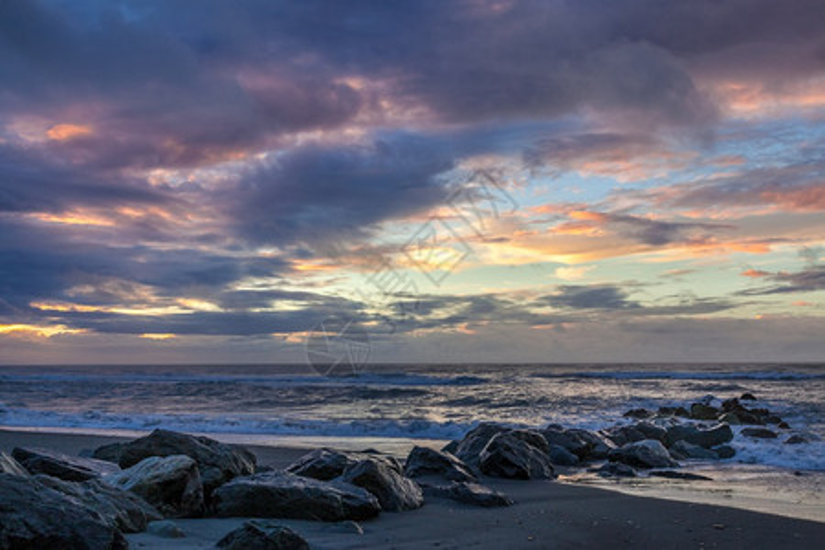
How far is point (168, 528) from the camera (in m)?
4.613
